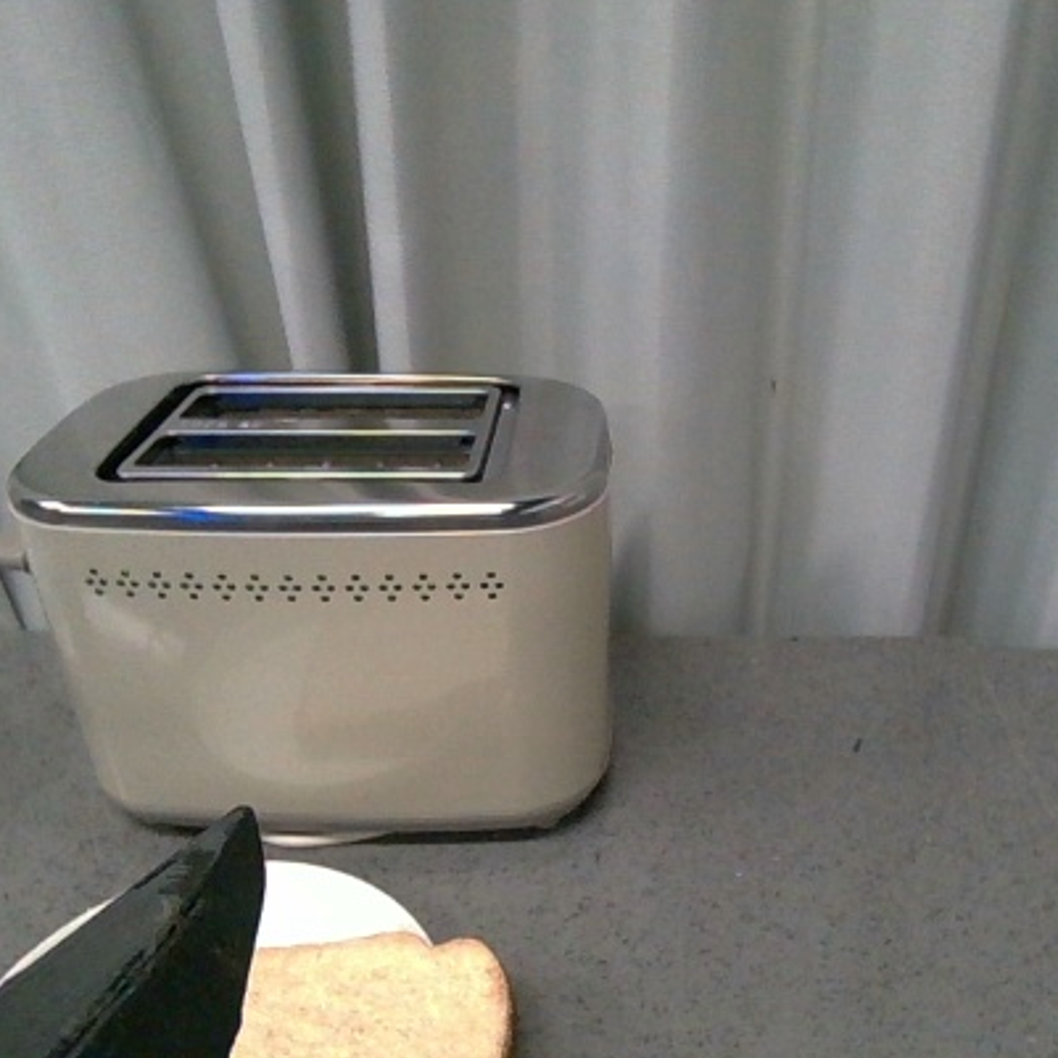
Which way should the gripper drift, left or right, to steer clear of the toaster?
A. right B. left
Answer: A
Suppose a toy car drives from the toaster straight to the photo's right side. Does it have to cross the middle of the photo?
A. no B. yes
Answer: B
